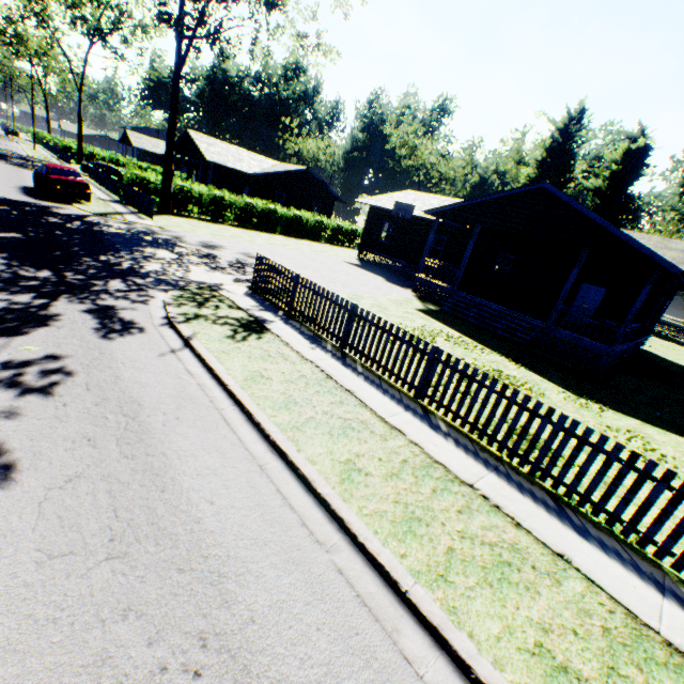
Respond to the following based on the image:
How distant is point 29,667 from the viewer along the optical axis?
7.43ft

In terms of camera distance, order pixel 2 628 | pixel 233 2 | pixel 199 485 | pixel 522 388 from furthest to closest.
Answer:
pixel 233 2, pixel 522 388, pixel 199 485, pixel 2 628

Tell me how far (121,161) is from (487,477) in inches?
2525

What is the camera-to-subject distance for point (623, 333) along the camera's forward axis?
44.3ft

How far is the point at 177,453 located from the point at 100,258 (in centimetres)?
940

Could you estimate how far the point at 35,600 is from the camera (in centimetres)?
260

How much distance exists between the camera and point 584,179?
7594 cm

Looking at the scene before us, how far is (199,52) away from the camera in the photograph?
18.8 m

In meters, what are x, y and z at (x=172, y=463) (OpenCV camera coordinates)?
(-2.05, 1.47, 4.14)

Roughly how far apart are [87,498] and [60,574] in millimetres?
775

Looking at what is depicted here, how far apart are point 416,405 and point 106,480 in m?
5.21

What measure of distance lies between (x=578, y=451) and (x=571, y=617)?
8.07 feet

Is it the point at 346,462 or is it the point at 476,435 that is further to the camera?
the point at 476,435

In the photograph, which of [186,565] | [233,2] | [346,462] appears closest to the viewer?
[186,565]

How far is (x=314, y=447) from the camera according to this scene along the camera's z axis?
4922 mm

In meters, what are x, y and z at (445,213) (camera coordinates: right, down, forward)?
(5.63, -7.03, 18.66)

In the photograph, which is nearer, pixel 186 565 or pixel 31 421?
pixel 186 565

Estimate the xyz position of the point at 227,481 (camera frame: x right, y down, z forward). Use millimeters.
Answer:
(-1378, 1673, 4102)

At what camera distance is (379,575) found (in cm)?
352

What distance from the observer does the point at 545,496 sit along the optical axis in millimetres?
5289

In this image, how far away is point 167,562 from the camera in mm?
3086

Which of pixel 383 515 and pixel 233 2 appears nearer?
pixel 383 515

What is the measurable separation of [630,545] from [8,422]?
26.9 ft
